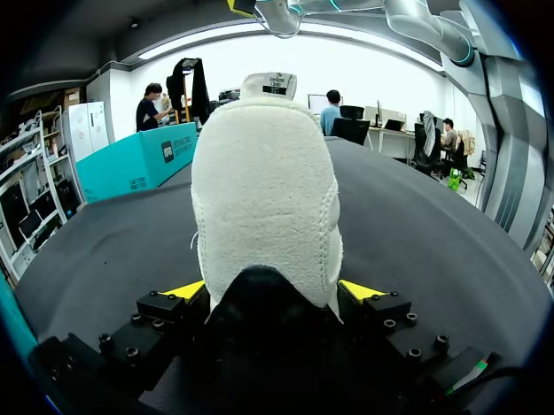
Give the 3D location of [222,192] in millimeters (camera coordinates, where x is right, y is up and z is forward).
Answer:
(-18, 5, 61)

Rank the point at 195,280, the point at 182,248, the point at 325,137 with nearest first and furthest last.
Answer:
the point at 195,280
the point at 182,248
the point at 325,137

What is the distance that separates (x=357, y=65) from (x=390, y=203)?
361.5 centimetres

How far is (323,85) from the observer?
261.2 cm

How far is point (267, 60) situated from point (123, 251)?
331.6 centimetres

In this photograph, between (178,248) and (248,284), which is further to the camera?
(178,248)

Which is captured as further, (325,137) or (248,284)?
(325,137)

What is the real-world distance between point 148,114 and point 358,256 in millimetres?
2632

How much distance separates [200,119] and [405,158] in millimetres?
4070

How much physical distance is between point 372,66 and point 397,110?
1.000 m

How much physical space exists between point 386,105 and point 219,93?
304.2 centimetres

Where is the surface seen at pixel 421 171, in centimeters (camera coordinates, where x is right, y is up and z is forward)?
(221.7, 57.8, 221.0)

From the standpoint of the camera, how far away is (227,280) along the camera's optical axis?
0.216 feet

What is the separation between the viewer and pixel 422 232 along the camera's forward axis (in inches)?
6.74

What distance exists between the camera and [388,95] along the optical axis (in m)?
2.663

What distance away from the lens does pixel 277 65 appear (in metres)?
2.422

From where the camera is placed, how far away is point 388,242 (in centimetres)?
16.6

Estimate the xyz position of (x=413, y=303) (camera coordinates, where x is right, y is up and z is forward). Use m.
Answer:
(0.102, -0.070, 0.098)

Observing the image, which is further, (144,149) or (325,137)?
(325,137)

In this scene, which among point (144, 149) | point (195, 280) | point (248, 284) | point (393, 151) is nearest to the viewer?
point (248, 284)

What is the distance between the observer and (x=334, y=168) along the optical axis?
1.295 feet

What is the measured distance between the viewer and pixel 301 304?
64 millimetres

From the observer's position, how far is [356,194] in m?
0.269
